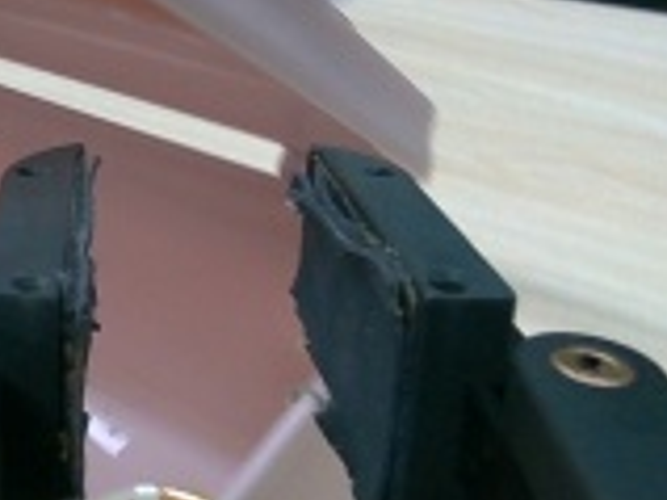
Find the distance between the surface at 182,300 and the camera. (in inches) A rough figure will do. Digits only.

11

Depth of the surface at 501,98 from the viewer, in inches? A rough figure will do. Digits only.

19

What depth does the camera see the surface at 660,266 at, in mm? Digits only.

400

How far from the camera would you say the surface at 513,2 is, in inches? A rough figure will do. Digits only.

23

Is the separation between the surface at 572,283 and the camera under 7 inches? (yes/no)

no

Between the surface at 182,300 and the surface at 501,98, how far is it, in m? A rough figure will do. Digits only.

0.26

